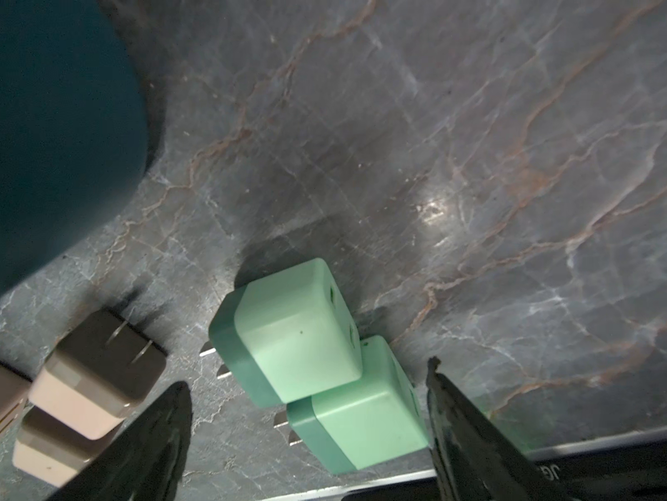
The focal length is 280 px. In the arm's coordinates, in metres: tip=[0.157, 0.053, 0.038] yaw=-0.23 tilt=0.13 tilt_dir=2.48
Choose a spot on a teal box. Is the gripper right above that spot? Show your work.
Teal box: pixel (358, 425)
Where the gripper would land: (310, 388)
Error right in the image ≈ 0.018 m
Error up in the image ≈ -0.016 m
Image right, in the arm's axes = (cos(yaw), sin(yaw)) = (cos(-0.23), sin(-0.23)) = (0.974, -0.228)
Image up, in the arm's axes = (-sin(yaw), cos(yaw)) = (0.228, 0.974)
Move = error right * image right + error up * image up = 0.018 * (0.974, -0.228) + (-0.016) * (0.228, 0.974) = (0.014, -0.020) m
Target = tip + move = (0.157, 0.053) + (0.014, -0.020) = (0.171, 0.033) m
Length of the move = sqrt(0.014^2 + (-0.020)^2) = 0.024 m
Lined up (within 0.02 m)? 0.024 >= 0.02, so no
